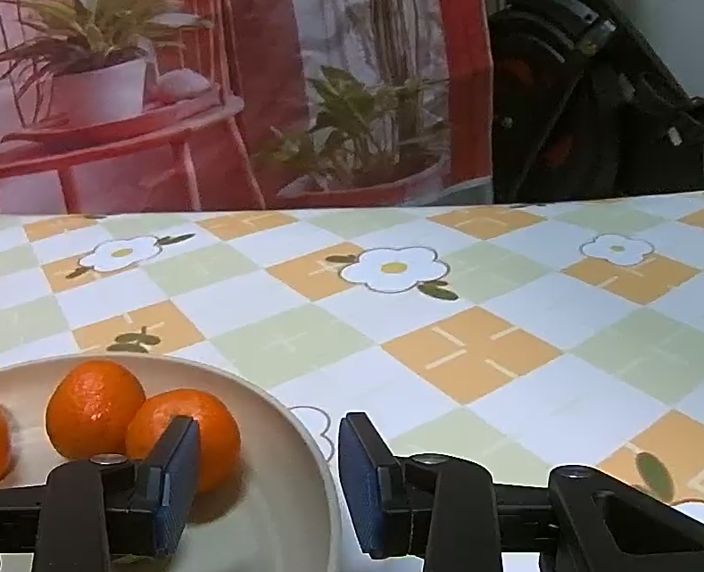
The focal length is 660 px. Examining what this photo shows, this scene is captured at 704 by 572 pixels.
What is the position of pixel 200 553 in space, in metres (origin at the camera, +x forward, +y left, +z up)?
(0.180, 0.043, -0.079)

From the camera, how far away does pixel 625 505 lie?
0.083 m

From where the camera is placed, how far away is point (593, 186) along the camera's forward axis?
1.214m

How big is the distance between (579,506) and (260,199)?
105.2 centimetres

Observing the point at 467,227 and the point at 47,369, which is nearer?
the point at 47,369

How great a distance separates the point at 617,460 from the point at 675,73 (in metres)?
1.284

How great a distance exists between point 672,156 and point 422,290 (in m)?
0.866

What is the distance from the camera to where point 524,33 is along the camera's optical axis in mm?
1228

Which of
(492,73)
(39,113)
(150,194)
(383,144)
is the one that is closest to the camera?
(39,113)

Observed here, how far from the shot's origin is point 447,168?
4.157 ft

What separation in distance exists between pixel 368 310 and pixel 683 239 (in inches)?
7.47

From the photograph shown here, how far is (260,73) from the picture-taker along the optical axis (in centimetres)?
102.4

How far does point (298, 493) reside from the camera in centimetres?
17.9

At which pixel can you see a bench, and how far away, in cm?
[567, 328], 28.1 cm

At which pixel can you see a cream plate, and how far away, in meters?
(299, 507), 0.175 meters

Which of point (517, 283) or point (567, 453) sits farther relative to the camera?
point (517, 283)

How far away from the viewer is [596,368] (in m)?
0.252

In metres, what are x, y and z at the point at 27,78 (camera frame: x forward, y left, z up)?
(0.841, 0.461, 0.301)

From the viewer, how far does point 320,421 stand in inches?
9.54

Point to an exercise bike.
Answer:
(656,78)
